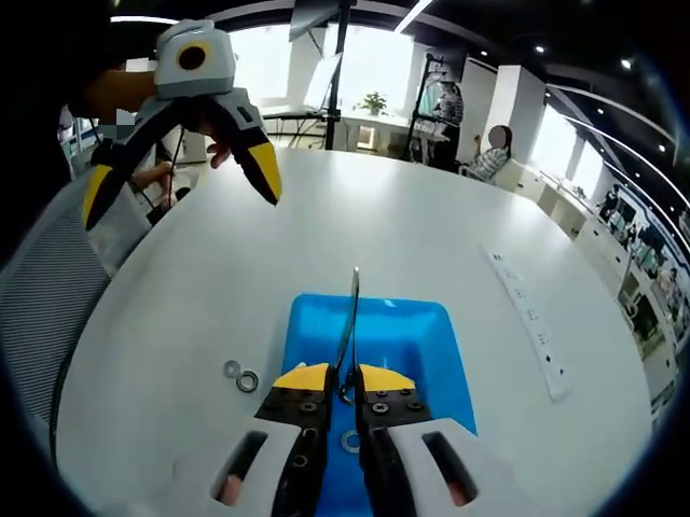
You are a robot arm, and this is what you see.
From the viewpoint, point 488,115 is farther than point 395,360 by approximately 2641 mm.
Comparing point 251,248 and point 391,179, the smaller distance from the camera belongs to point 251,248.
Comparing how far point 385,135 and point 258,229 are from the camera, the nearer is point 258,229.
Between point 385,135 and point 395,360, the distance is 2955 mm.
